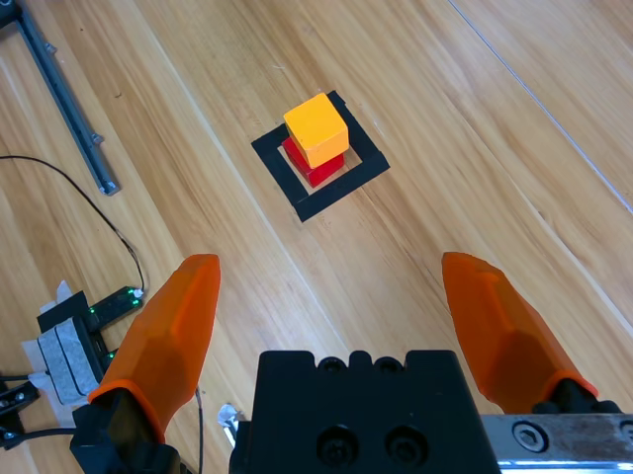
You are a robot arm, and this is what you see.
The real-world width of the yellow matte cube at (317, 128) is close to 4.1 cm.
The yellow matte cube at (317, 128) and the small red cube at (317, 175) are 6.5 cm apart.
